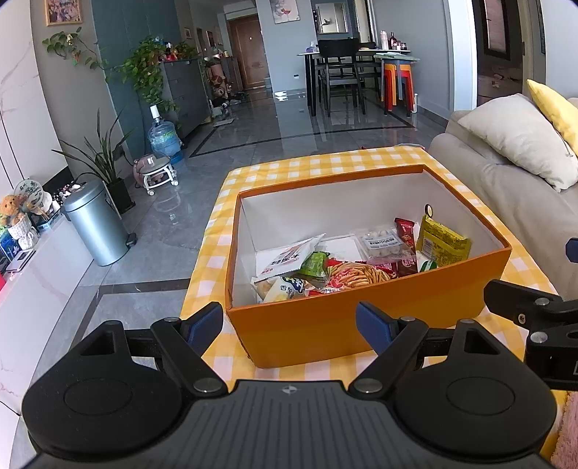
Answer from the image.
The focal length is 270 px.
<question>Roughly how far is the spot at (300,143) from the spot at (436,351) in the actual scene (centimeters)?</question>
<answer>~220.3 centimeters.</answer>
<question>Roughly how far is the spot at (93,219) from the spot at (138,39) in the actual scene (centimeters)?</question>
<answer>~223.1 centimeters.</answer>
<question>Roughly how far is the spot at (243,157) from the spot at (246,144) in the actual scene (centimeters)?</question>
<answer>~35.5 centimeters.</answer>
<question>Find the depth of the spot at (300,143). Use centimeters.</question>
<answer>~214.1 centimeters.</answer>
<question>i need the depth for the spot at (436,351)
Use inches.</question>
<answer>~3.3 inches.</answer>
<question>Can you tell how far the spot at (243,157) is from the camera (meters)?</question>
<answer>~2.024 meters.</answer>
